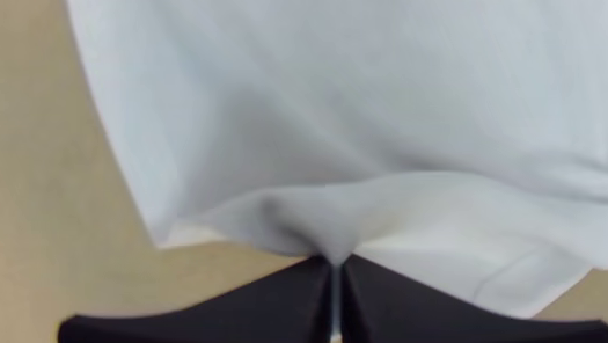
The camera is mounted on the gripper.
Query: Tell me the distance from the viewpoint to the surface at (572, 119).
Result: Around 20.5cm.
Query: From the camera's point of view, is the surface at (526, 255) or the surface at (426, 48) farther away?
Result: The surface at (526, 255).
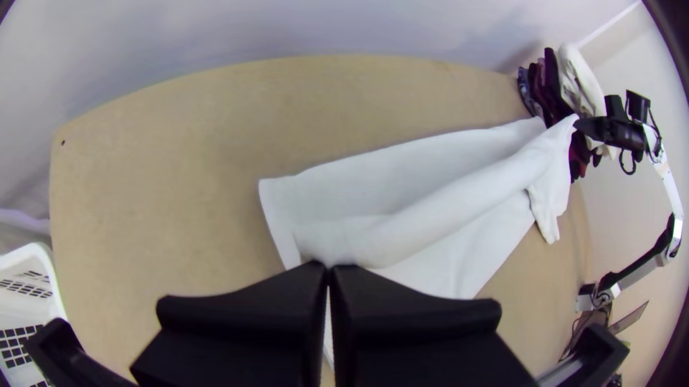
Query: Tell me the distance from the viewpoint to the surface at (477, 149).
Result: Around 26.7cm.
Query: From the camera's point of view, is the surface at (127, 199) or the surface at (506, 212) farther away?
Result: The surface at (506, 212).
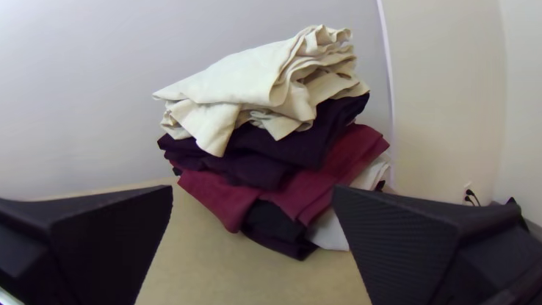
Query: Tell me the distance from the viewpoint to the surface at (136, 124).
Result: Around 56.1cm.
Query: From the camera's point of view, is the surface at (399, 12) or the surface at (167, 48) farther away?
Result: The surface at (399, 12).
